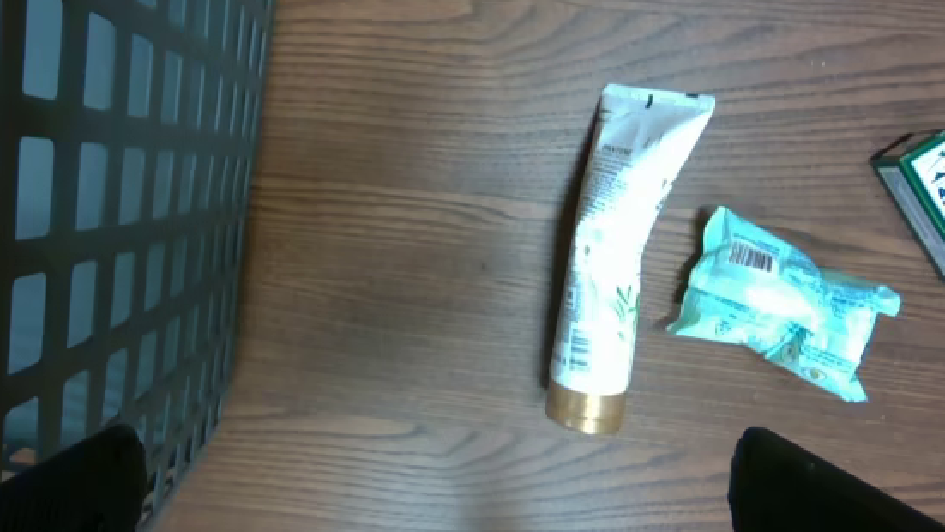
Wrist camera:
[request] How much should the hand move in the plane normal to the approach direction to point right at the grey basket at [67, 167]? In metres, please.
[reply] left by 0.10 m, up by 0.03 m
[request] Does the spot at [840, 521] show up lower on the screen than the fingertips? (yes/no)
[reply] yes
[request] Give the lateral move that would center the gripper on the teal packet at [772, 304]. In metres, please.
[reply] right by 0.20 m
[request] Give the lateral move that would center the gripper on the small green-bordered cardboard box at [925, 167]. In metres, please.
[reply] right by 0.29 m
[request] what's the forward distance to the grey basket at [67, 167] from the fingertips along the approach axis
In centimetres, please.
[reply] about 8 cm
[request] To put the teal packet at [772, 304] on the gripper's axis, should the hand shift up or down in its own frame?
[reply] down
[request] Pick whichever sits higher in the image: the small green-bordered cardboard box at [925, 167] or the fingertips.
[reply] the small green-bordered cardboard box at [925, 167]
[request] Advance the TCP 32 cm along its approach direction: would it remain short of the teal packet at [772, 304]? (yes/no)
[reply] no
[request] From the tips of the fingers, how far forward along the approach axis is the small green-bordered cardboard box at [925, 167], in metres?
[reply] about 0.24 m
